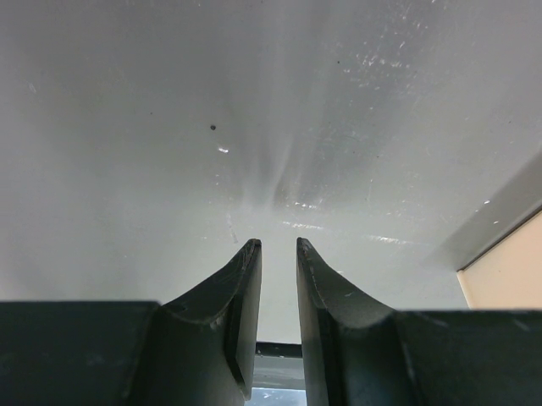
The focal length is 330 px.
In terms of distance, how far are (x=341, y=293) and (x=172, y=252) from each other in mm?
135

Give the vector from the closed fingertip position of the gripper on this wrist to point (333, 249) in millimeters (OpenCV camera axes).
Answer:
(33, 8, 45)

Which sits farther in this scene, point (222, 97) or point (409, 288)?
point (409, 288)

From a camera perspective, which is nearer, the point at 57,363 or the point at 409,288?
the point at 57,363

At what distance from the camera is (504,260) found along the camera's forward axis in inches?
7.17

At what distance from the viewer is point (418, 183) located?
0.152m

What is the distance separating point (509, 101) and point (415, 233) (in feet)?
0.273

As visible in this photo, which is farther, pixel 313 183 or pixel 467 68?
pixel 313 183

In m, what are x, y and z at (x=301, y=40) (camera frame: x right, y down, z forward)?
(0.008, -0.051, 0.102)

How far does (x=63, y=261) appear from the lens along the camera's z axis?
0.202 m

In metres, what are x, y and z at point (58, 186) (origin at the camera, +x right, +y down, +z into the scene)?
(-0.100, -0.008, 0.151)

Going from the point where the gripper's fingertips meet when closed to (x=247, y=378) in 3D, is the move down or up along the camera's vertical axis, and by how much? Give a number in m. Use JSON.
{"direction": "down", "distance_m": 0.027}

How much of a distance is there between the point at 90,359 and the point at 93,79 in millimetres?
107

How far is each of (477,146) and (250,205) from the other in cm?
10.3

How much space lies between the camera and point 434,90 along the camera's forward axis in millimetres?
115

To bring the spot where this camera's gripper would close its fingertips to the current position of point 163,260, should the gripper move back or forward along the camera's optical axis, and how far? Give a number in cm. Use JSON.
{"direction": "forward", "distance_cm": 5.3}

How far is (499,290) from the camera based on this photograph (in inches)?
7.19

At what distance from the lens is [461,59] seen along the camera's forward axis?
0.350ft

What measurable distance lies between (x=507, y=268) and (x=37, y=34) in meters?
0.232

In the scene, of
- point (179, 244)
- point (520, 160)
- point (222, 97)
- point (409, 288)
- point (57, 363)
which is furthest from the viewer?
point (409, 288)

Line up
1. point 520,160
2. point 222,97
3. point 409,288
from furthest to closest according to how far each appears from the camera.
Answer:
point 409,288, point 520,160, point 222,97

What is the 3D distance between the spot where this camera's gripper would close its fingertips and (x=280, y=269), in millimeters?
67

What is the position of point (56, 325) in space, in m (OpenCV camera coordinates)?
(-0.022, 0.012, 0.033)

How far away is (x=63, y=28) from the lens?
0.322ft

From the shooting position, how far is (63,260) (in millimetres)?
202

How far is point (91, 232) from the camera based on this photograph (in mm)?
179

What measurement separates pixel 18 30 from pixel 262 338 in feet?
0.940
